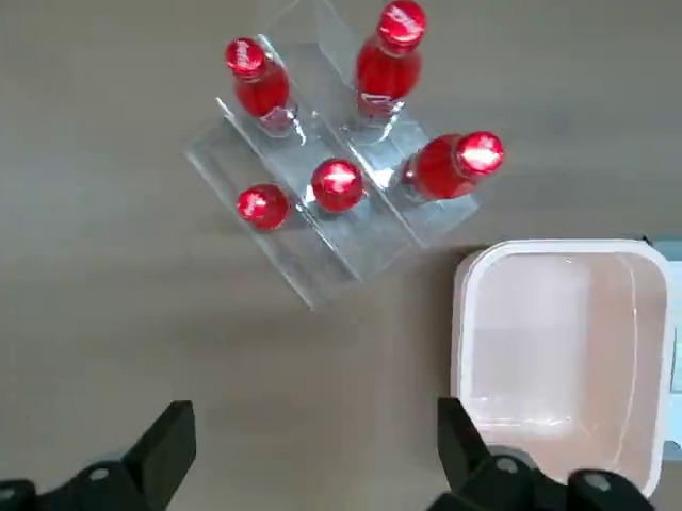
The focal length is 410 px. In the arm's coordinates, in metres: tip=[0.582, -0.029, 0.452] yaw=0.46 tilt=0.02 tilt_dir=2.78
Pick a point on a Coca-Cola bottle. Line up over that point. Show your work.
Coca-Cola bottle: pixel (261, 84)
Where the gripper would land: (342, 264)
Error right in the picture ~ -0.061 m
Error up in the picture ~ 0.179 m
Picture right, in the arm's axes = (cos(yaw), sin(yaw)) = (cos(0.46), sin(0.46)) = (0.896, 0.444)
Picture up, in the arm's axes = (-sin(yaw), cos(yaw)) = (-0.444, 0.896)
Move = error right * picture right + error up * picture up = -0.061 * (0.896, 0.444) + 0.179 * (-0.444, 0.896) = (-0.134, 0.133) m
Target = tip + move = (0.582, -0.029) + (-0.134, 0.133) = (0.448, 0.104) m
Distance to move = sqrt((-0.134)**2 + 0.133**2) = 0.189 m
Already lined up (within 0.02 m)? 0.189 >= 0.02, so no
